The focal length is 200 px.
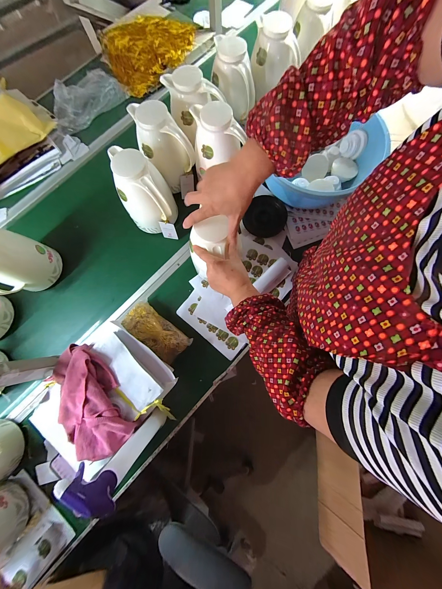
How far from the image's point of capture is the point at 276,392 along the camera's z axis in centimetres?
30.7

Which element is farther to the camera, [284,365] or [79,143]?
[79,143]

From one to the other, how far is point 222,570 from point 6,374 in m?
0.567

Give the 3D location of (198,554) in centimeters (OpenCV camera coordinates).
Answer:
(-4.8, 54.0, 42.1)

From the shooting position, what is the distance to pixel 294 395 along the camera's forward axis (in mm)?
275

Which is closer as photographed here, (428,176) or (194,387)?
(428,176)

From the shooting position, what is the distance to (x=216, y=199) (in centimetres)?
34.9

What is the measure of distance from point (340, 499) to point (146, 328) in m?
0.965

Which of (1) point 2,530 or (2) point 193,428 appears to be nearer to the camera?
(1) point 2,530

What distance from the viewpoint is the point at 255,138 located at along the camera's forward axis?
0.961ft

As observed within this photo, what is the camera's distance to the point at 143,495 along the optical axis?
60.3 cm

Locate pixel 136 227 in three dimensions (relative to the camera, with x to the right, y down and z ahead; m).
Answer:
(-0.273, -0.217, 0.656)

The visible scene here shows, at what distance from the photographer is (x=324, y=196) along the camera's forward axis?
0.541 meters

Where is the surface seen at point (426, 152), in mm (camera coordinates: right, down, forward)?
(206, -143, 204)

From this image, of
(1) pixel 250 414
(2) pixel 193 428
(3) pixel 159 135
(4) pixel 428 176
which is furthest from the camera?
(1) pixel 250 414

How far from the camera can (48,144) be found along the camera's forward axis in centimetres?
71.2

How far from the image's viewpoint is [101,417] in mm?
416

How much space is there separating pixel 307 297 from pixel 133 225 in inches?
23.14

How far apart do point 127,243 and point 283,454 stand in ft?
3.858

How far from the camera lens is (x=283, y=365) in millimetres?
301

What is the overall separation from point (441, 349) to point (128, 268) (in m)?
0.691

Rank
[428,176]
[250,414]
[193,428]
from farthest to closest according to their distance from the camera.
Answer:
[250,414], [193,428], [428,176]

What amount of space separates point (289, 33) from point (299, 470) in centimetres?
161.6
